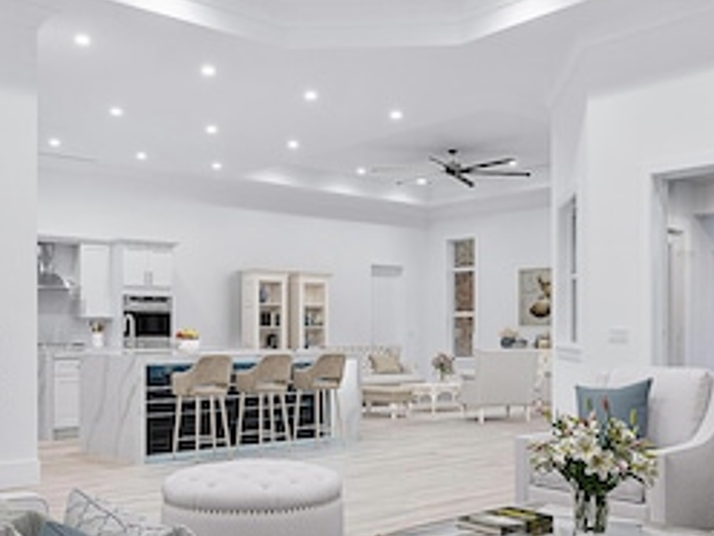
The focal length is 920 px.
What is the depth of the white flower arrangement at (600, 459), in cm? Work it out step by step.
Edges: (530, 458), (656, 458)
Real size ≈ 39.0 cm
Apparent size = 656 - 530 = 126 px
Distance from the camera = focal length * real size / apparent size = 920 * 39.0 / 126 = 284.8 cm
